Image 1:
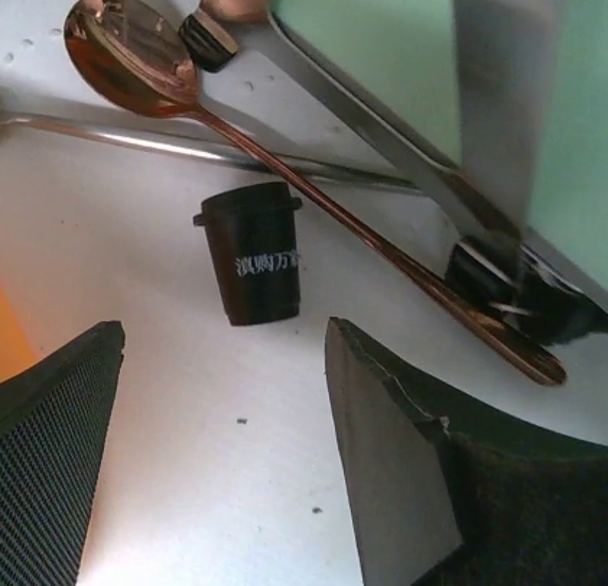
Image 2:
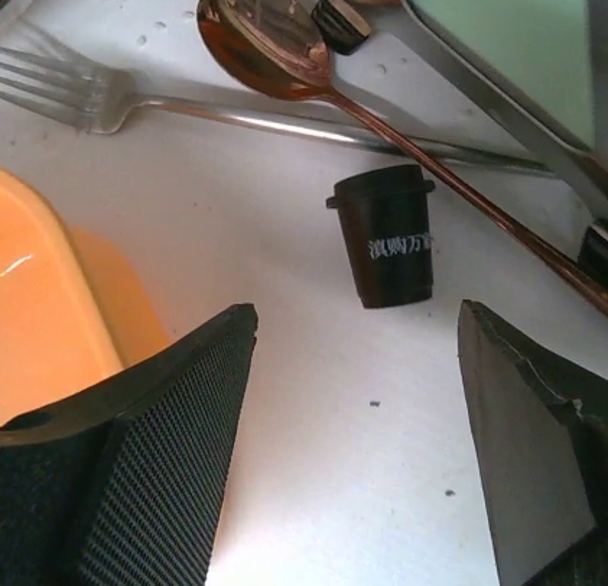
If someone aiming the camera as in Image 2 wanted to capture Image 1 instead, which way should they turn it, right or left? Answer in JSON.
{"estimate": "right"}
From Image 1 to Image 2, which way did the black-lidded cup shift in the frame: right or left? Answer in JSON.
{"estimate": "right"}
